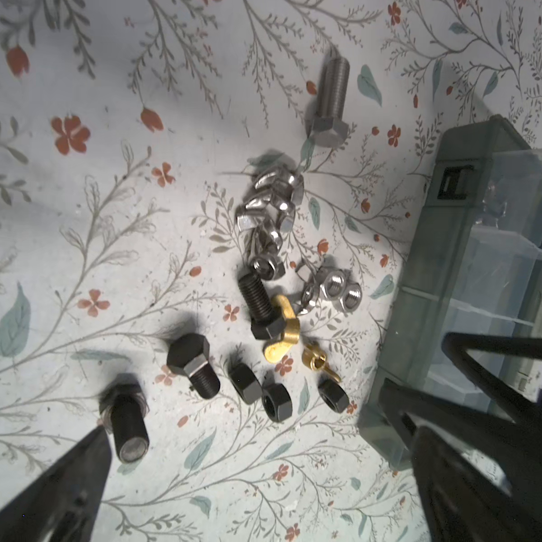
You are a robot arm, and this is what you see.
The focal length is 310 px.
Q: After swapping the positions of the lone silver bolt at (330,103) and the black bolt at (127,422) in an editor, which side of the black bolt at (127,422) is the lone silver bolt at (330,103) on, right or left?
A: left
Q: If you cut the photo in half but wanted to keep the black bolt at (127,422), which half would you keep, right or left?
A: left
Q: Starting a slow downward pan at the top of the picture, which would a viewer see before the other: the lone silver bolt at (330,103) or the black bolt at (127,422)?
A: the lone silver bolt
